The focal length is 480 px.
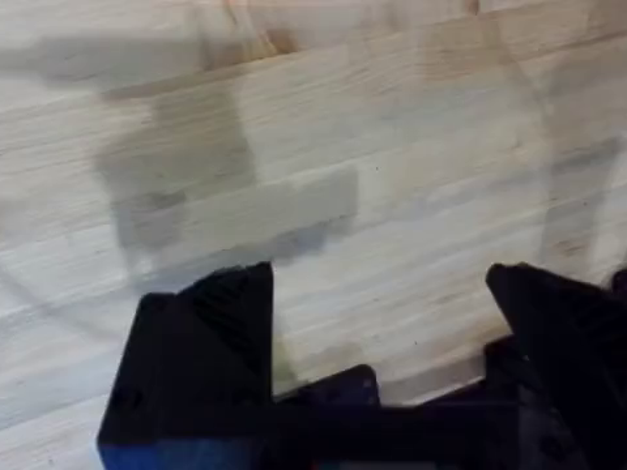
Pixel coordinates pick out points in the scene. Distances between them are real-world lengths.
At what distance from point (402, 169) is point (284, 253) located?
0.13m

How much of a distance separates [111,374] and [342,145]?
0.27 meters

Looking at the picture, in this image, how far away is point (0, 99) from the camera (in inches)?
11.86

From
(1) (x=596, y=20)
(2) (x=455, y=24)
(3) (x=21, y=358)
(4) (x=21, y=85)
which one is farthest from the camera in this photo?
(1) (x=596, y=20)

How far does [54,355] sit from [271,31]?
29.9 cm

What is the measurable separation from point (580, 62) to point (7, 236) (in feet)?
1.68

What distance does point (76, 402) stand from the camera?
37.1 cm

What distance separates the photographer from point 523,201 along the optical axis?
0.48 meters

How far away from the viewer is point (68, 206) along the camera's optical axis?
0.33 meters

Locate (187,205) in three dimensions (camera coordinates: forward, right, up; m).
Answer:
(0.365, -0.099, 0.023)

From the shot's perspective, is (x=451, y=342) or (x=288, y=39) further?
(x=451, y=342)

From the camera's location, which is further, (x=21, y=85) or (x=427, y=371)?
(x=427, y=371)

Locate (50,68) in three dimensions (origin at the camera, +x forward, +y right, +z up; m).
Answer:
(0.308, -0.177, 0.112)

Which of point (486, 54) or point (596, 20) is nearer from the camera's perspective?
point (486, 54)

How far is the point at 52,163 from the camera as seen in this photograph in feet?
1.06

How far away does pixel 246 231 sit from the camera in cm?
38.7

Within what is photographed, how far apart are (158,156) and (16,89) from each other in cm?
10.1

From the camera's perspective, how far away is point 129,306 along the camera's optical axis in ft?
1.21

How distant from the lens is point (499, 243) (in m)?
0.48

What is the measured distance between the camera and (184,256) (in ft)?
1.23

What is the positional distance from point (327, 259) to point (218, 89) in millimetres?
169

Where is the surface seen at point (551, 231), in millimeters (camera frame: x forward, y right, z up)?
(506, 241, 3)

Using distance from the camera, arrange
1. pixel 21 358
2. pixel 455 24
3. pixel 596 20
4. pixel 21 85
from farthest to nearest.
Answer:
1. pixel 596 20
2. pixel 455 24
3. pixel 21 358
4. pixel 21 85
